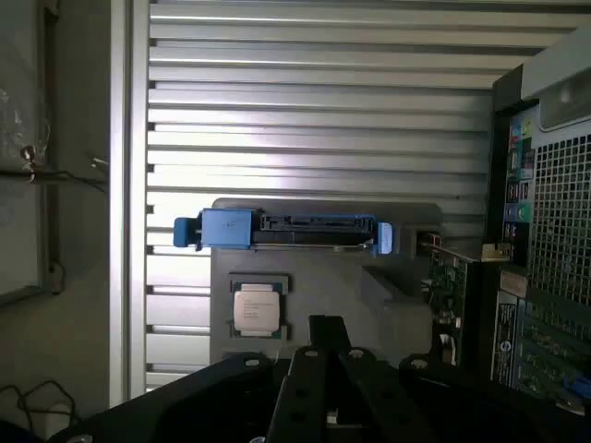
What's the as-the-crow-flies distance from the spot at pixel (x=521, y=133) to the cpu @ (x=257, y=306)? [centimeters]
27.5cm

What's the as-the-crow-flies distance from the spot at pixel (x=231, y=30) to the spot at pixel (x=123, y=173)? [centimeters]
17.3cm

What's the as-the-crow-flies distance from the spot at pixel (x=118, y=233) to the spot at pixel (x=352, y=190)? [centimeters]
23.2cm

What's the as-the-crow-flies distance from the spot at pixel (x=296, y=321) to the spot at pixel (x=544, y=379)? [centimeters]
20.8cm

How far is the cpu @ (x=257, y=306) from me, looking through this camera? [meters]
Estimated at 0.335m.

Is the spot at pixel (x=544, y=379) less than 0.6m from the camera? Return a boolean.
true

